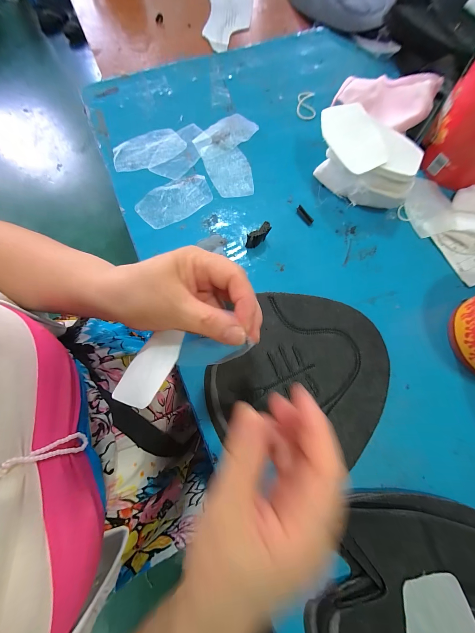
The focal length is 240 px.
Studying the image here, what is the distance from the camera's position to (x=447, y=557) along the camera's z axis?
7.52 inches

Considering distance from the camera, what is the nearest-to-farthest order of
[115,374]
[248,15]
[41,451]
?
[41,451], [115,374], [248,15]

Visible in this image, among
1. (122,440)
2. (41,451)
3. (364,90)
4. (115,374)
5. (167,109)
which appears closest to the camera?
(41,451)

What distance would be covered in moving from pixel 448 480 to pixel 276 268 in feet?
0.860

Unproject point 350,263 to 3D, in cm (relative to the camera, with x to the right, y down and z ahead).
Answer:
(13.1, -6.2, 28.2)

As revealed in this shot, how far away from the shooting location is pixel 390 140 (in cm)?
26.0

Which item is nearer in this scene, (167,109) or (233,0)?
(167,109)

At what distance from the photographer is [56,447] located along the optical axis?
153mm

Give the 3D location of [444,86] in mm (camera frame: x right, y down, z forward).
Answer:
(282, -314, 329)

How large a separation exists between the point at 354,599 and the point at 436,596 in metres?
0.060

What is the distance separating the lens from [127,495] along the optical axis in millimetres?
238

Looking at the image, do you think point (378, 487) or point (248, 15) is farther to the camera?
point (248, 15)

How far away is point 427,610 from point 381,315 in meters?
0.238

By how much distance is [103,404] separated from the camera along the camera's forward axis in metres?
0.246

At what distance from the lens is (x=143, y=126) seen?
33.2 cm

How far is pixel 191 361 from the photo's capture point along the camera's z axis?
0.247 metres

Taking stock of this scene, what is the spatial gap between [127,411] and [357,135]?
393 mm

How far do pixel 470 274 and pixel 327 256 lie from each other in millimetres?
168

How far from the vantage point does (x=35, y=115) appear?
133.7cm

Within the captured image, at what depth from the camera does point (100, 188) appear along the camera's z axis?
129.6 cm

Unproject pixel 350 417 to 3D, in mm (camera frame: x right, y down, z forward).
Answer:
(108, 97, 230)

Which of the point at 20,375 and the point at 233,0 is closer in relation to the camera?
the point at 20,375

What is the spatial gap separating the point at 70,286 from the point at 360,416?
28.0 centimetres
